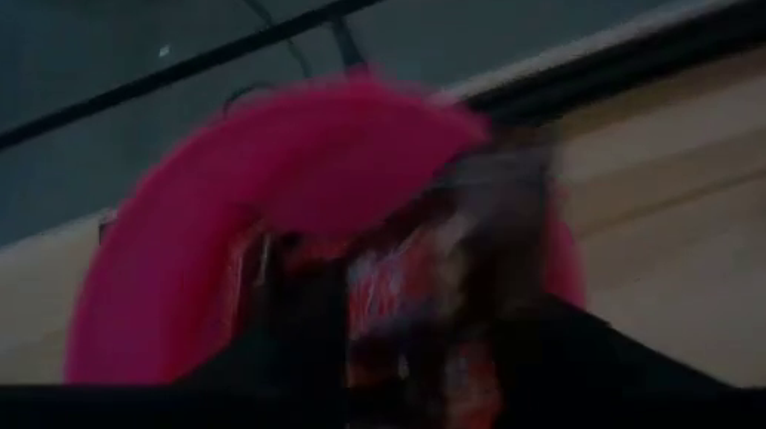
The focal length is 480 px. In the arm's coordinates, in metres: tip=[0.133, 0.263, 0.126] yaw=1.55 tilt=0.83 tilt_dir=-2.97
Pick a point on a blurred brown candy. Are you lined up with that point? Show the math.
Blurred brown candy: pixel (483, 234)
Spot straight below the gripper: (421, 292)
Offset right in the image ≈ 0.015 m
Offset up in the image ≈ 0.006 m
Image right, in the arm's axes = (cos(yaw), sin(yaw)) = (cos(1.55), sin(1.55)) = (0.021, 1.000)
Image up, in the arm's axes = (-sin(yaw), cos(yaw)) = (-1.000, 0.021)
Move = offset right × image right + offset up × image up = 0.015 × (0.021, 1.000) + 0.006 × (-1.000, 0.021) = (-0.006, 0.015) m
New position = tip + move = (0.133, 0.263) + (-0.006, 0.015) = (0.127, 0.278) m
Length of the move = √((-0.006)² + 0.015²) = 0.016 m
Lined up (within 0.02 m)? 0.016 < 0.02, so yes
